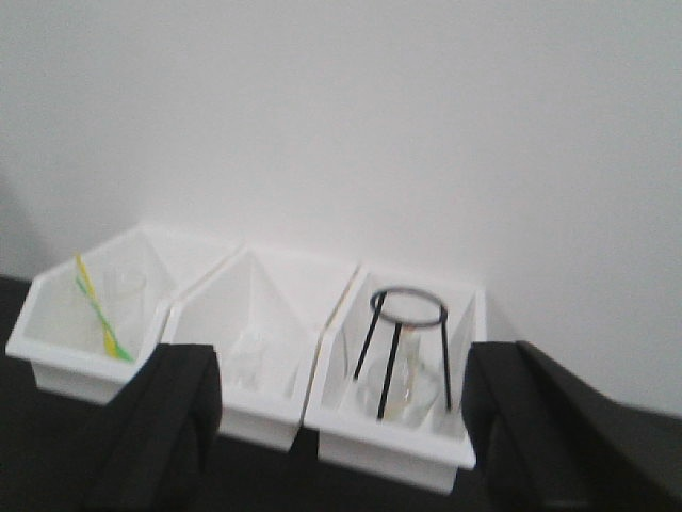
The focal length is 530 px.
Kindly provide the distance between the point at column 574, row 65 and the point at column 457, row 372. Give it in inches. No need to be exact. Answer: 14
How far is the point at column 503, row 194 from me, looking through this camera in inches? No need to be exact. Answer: 24
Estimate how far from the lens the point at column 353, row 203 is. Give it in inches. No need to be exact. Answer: 26
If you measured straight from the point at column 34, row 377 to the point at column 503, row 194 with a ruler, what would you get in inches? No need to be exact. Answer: 22
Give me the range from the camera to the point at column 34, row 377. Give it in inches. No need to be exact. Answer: 23
